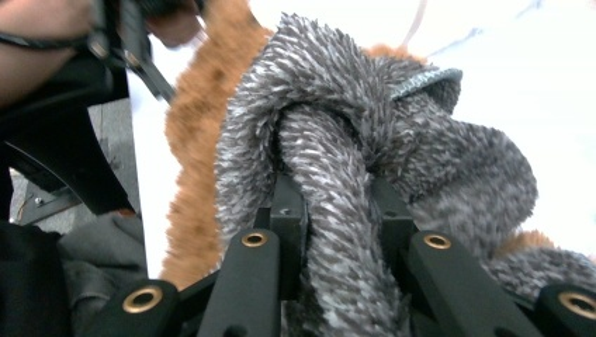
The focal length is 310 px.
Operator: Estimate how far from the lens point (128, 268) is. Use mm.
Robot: 360 mm
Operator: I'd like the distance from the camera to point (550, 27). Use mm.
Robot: 335 mm
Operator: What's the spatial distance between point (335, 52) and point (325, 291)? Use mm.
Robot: 65 mm
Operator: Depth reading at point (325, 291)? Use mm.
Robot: 69 mm
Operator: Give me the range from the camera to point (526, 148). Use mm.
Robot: 250 mm
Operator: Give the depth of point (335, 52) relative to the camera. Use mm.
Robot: 89 mm
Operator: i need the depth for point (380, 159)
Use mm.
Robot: 96 mm
